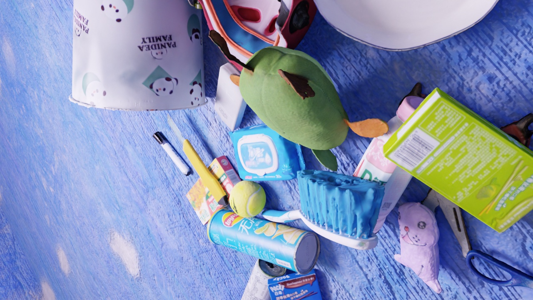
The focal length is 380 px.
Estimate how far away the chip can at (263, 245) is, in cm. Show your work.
Edge pixels: (210, 220), (318, 257)
Physical span parallel to the image plane ~ 20.3 cm
Apparent span = sqrt((318 - 210)**2 + (257 - 220)**2) = 114 px
Distance from the camera = focal length * physical span / apparent span = 380 * 20.3 / 114 = 67.7 cm
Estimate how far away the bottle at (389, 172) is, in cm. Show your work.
Edge pixels: (419, 96), (375, 233)
Physical span parallel to the image plane ~ 17.8 cm
Apparent span = sqrt((419 - 375)**2 + (233 - 96)**2) = 144 px
Distance from the camera = focal length * physical span / apparent span = 380 * 17.8 / 144 = 47.0 cm
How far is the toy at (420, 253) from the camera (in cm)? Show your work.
Edge pixels: (423, 204), (427, 285)
Physical span parallel to the image plane ~ 10.2 cm
Apparent span = sqrt((427 - 423)**2 + (285 - 204)**2) = 81 px
Distance from the camera = focal length * physical span / apparent span = 380 * 10.2 / 81 = 47.9 cm
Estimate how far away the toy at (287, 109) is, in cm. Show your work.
Edge pixels: (211, 30), (339, 145)
Physical span parallel to the image plane ~ 20.9 cm
Apparent span = sqrt((339 - 211)**2 + (145 - 30)**2) = 172 px
Distance from the camera = focal length * physical span / apparent span = 380 * 20.9 / 172 = 46.2 cm
